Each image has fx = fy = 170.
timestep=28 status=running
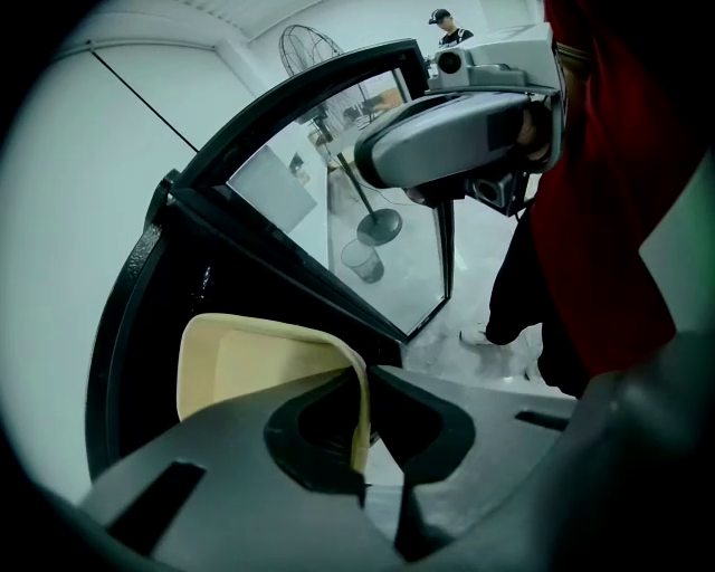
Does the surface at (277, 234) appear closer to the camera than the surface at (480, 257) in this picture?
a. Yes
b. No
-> a. Yes
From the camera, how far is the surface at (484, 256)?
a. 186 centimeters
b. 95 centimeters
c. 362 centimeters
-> b. 95 centimeters
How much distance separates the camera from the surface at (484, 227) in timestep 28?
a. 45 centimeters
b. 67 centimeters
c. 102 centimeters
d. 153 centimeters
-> c. 102 centimeters
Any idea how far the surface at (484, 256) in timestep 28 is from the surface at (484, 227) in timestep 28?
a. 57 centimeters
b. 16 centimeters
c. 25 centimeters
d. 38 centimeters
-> c. 25 centimeters
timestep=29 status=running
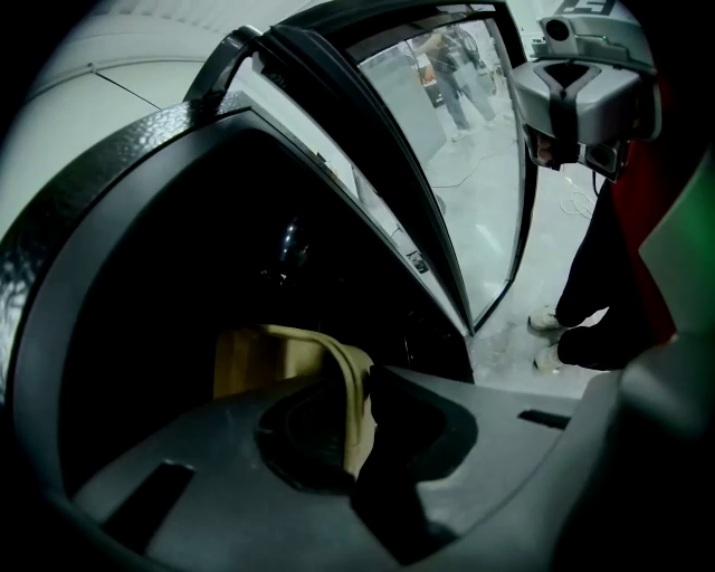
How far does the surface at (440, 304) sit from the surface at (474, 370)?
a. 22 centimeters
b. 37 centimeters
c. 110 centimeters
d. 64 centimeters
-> d. 64 centimeters
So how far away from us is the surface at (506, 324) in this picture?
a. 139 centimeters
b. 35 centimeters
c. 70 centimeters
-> c. 70 centimeters
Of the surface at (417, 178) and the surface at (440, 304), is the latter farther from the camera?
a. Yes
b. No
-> a. Yes
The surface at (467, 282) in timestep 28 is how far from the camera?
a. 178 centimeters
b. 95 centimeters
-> b. 95 centimeters
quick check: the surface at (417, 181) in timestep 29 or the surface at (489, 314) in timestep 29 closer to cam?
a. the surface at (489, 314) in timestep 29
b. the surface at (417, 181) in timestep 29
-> b. the surface at (417, 181) in timestep 29
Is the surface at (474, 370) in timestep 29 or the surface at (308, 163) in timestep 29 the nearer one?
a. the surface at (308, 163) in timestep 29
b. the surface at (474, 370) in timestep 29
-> a. the surface at (308, 163) in timestep 29
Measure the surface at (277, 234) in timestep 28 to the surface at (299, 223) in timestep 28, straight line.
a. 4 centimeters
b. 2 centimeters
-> a. 4 centimeters
